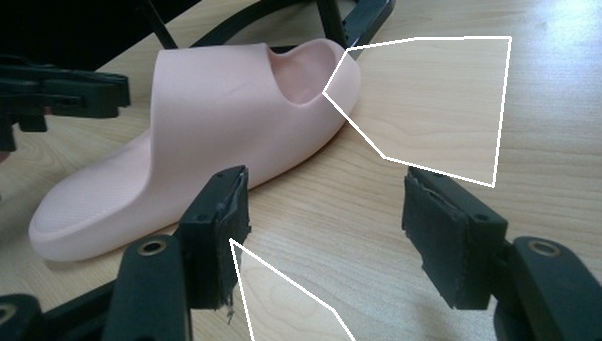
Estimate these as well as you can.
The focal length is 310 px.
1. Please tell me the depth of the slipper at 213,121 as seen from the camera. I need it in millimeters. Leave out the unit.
177
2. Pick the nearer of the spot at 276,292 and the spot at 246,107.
spot at 276,292
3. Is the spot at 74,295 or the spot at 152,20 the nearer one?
spot at 74,295
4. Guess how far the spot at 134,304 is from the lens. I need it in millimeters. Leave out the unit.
53
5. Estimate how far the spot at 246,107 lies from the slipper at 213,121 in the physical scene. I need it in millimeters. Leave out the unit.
20
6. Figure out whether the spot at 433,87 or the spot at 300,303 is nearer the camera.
spot at 300,303
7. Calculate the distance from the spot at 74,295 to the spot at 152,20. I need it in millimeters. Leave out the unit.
323
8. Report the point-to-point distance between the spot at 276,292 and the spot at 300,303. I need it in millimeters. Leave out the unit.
14
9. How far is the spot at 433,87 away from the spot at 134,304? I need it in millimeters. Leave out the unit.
223
